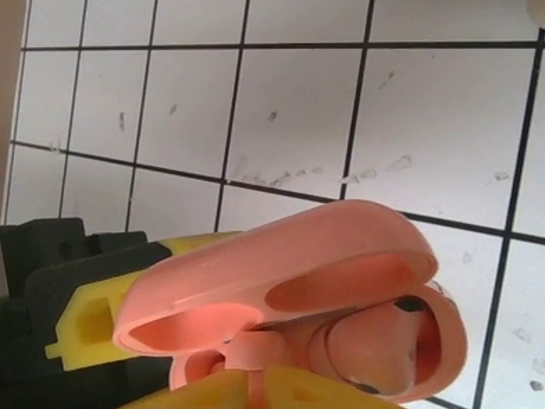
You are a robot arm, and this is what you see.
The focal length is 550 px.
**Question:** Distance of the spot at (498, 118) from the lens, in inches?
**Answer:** about 11.8 inches

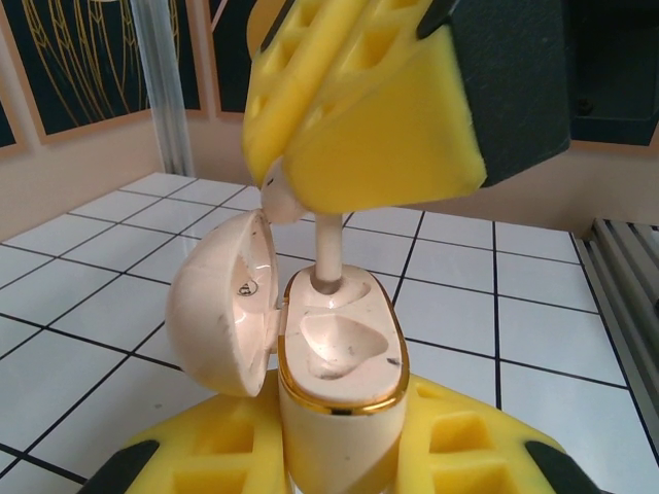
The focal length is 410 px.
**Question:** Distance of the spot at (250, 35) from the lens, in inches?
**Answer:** about 25.6 inches

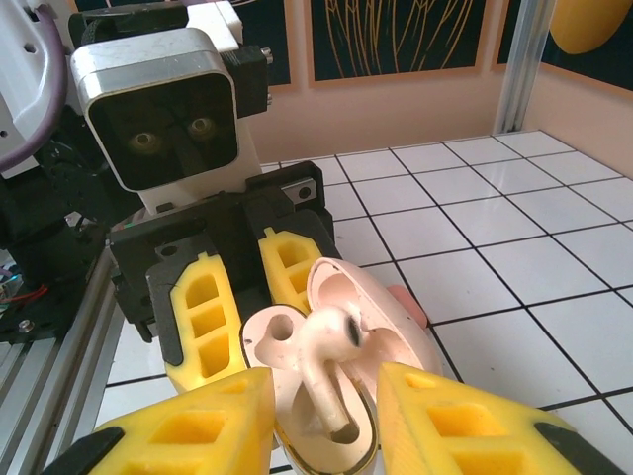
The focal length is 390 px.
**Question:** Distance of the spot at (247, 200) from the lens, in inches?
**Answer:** about 6.3 inches

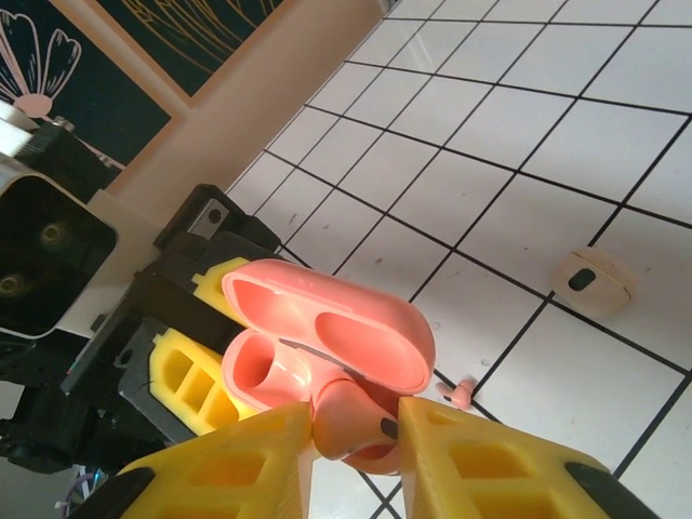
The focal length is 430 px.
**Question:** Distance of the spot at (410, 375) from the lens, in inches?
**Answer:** about 3.7 inches

